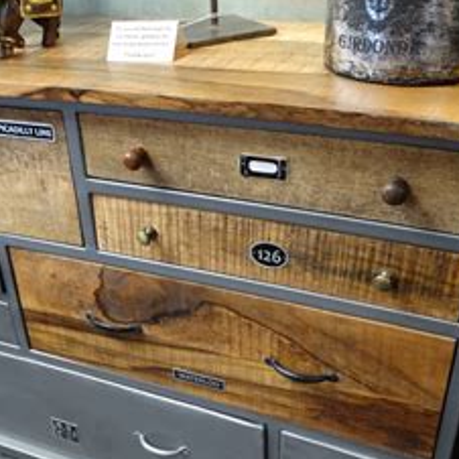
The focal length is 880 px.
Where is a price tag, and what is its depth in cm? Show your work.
Pixel: (143, 41)
Edge pixels: (108, 45), (177, 39)
Apparent span = sqrt((177 - 108)^2 + (45 - 39)^2) = 69 px
Real span ≈ 10.5 cm
Depth = focal length * real span / apparent span = 880 * 10.5 / 69 = 133.9 cm
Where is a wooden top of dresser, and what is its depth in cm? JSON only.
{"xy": [214, 82], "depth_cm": 123.0}
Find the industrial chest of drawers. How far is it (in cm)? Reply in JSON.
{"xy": [191, 267], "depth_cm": 136.2}
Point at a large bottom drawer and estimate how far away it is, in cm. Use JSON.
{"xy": [90, 419], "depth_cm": 171.0}
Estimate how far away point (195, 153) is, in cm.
124.9
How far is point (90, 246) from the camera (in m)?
1.432
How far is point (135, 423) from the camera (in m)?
1.645
